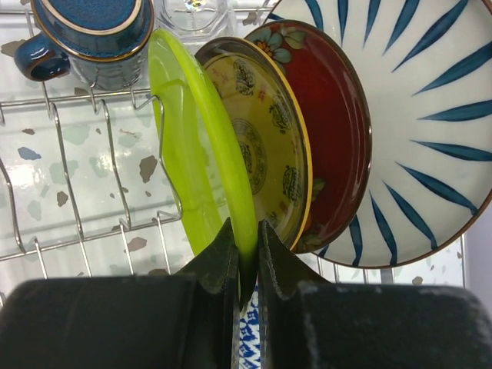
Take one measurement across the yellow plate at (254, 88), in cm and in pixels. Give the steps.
Physical span ≈ 11.7 cm
Edge pixels: (230, 37), (303, 228)
Apparent span = √((303 - 230)² + (228 - 37)²) = 204 px
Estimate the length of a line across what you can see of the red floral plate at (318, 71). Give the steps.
Physical span ≈ 13.2 cm
Edge pixels: (295, 20), (342, 231)
Apparent span = √((342 - 295)² + (231 - 20)²) = 216 px
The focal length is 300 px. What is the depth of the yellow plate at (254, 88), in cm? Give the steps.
Depth = focal length · physical span / apparent span = 300 · 11.7 / 204 = 17.2 cm
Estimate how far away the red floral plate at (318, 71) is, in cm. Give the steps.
Depth = focal length · physical span / apparent span = 300 · 13.2 / 216 = 18.3 cm
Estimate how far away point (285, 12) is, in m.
0.222
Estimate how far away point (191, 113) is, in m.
0.184
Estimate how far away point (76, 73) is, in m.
0.218
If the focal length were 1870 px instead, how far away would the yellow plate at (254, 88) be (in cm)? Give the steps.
Depth = focal length · physical span / apparent span = 1870 · 11.7 / 204 = 107.2 cm
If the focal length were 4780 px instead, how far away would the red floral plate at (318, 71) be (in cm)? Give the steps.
Depth = focal length · physical span / apparent span = 4780 · 13.2 / 216 = 292.1 cm
